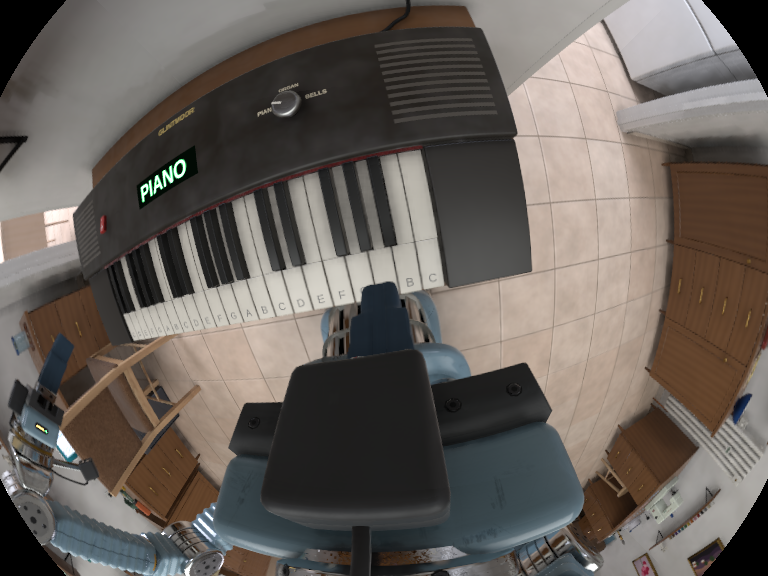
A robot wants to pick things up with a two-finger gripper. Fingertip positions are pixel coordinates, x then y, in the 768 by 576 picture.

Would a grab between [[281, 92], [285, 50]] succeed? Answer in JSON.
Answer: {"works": false, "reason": "misses"}

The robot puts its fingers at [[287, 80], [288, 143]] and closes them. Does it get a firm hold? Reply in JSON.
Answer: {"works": true}

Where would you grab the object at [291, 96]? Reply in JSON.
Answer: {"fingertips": [[272, 127], [311, 91]]}

